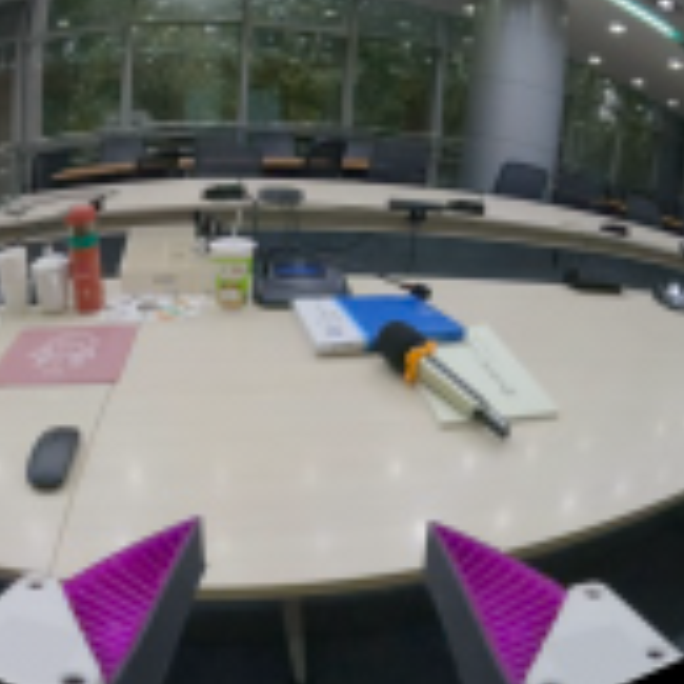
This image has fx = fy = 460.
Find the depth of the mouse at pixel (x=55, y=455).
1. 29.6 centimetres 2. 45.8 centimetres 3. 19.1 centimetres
2
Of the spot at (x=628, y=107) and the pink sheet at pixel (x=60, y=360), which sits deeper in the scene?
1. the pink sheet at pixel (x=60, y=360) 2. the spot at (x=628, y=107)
2
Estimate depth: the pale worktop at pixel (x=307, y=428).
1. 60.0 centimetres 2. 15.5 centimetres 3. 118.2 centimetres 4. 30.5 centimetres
1
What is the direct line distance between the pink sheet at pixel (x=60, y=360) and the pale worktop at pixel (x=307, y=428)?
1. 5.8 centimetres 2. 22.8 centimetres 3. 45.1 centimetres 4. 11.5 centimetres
3
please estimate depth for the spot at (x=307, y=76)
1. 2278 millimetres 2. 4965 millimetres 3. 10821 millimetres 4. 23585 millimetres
2
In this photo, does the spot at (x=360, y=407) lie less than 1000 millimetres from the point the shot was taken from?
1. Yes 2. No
1
